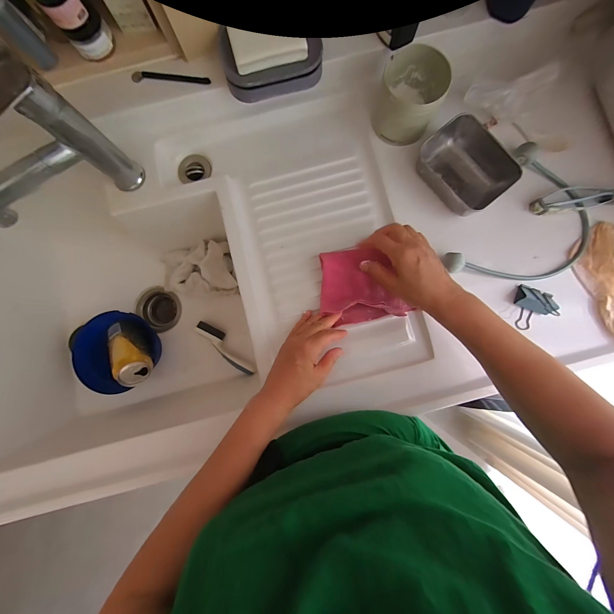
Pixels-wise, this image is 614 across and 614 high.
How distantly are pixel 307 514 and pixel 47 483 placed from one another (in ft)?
1.557

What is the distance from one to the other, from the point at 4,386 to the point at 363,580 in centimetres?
71.8

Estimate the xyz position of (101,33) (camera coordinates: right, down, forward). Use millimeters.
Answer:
(-292, -389, 380)

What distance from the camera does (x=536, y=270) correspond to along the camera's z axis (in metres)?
0.439

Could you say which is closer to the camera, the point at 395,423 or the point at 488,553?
the point at 488,553

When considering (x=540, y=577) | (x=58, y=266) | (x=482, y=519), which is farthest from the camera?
(x=58, y=266)

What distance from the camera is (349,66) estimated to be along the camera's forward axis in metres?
0.418

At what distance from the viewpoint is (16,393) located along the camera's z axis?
53.8cm

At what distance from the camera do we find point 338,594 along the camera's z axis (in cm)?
15.7

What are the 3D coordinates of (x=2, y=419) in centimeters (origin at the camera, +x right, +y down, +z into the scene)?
(-58.2, 21.5, 51.1)

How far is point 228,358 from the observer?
61.8 cm

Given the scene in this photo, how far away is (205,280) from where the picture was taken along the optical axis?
1.856ft

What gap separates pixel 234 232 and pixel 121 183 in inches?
7.89

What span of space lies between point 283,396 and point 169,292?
460 millimetres

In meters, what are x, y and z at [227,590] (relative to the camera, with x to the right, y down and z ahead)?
(-0.052, 0.185, 0.174)

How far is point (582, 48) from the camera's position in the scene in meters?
0.455

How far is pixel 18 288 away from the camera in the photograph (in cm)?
54.1

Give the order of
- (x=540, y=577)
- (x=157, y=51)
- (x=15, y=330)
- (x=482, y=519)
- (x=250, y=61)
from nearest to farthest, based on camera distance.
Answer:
(x=540, y=577), (x=482, y=519), (x=250, y=61), (x=157, y=51), (x=15, y=330)

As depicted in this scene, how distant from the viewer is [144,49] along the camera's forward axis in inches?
16.28

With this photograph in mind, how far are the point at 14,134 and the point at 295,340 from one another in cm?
57.9

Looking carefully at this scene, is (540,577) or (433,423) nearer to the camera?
(540,577)

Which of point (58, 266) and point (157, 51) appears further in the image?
point (58, 266)

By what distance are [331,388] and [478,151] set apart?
0.442 meters
